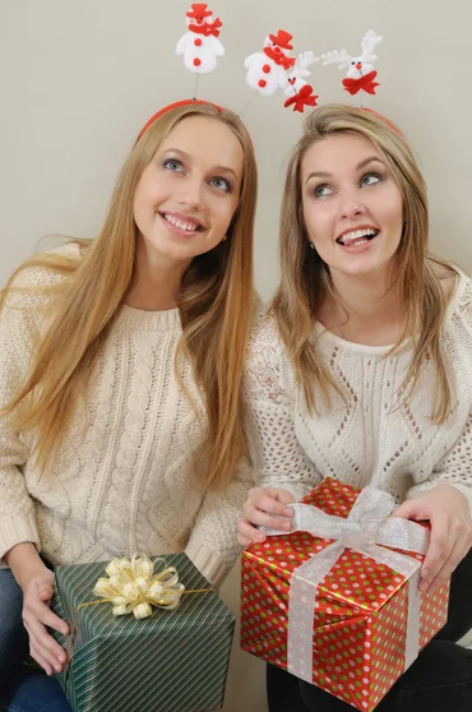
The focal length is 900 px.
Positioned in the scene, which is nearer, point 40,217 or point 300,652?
point 300,652

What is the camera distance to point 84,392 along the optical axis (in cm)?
170

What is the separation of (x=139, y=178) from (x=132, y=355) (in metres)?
0.33

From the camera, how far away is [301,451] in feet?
5.91

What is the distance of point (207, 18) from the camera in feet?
5.43

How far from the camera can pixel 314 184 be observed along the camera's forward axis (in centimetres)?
167

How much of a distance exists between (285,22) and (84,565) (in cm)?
122

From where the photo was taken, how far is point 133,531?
177 cm

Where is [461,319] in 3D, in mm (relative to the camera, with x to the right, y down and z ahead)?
(426, -69, 1702)

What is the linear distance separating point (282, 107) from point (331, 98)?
0.11 metres

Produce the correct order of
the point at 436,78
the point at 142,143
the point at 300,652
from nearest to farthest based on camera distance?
the point at 300,652, the point at 142,143, the point at 436,78

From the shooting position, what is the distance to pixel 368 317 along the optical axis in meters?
1.73

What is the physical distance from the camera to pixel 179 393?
1729 mm

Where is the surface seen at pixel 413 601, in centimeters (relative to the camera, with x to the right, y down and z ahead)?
(28, 38, 139)

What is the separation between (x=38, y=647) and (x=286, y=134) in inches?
47.1

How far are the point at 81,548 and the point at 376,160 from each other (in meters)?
0.93

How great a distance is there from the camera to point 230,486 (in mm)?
1825

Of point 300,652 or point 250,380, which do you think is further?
point 250,380

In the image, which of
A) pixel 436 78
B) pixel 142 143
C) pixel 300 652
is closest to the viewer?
pixel 300 652

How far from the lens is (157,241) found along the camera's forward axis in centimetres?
163

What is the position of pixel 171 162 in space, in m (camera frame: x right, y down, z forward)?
(-0.12, -0.36, 1.65)

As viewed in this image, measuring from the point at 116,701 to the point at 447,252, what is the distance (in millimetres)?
1239

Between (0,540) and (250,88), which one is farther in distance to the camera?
(250,88)
